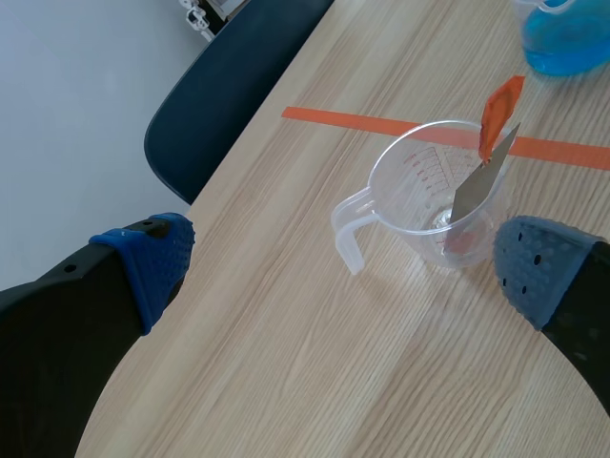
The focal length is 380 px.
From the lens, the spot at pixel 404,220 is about 32.7 cm away.
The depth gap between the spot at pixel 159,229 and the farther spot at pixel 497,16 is 31.4 cm.
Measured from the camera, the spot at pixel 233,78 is 65.3 cm away.
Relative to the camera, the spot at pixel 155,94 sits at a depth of 142.5 cm.
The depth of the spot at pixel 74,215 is 100.1 cm.
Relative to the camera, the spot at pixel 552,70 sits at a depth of 33.0 cm.
